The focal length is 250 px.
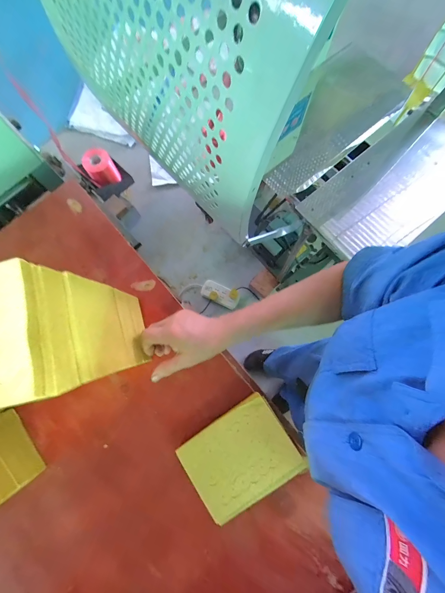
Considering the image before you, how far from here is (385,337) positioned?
0.253m

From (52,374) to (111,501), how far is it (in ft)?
1.049

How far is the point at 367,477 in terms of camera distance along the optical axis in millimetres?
200

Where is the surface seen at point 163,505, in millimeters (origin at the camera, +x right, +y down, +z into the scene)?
(-93, 333, 394)

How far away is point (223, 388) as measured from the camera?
1.397ft

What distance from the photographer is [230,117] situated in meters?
0.260

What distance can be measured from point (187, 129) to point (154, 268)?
3.640 ft

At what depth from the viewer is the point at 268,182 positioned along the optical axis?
1237 mm

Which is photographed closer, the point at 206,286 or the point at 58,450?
the point at 58,450

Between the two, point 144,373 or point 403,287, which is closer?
point 403,287

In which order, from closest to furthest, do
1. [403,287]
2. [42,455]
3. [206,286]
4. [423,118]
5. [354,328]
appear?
[403,287], [354,328], [42,455], [423,118], [206,286]

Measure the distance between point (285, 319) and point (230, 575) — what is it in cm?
39.9

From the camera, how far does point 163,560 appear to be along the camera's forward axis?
1.245ft

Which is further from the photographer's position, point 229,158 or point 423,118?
point 423,118

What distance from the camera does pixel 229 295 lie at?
52.75 inches

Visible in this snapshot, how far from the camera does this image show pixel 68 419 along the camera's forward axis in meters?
0.424

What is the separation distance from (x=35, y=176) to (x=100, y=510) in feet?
2.912

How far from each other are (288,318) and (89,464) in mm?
410

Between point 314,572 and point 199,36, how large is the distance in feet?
2.264

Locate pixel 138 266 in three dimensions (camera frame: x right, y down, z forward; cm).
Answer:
(-15.9, -5.8, 46.8)

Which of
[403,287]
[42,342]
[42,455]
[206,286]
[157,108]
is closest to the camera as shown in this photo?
[42,342]

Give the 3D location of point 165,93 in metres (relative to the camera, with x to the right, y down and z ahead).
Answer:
(-0.071, -0.252, 0.303)

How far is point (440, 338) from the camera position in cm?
19.5
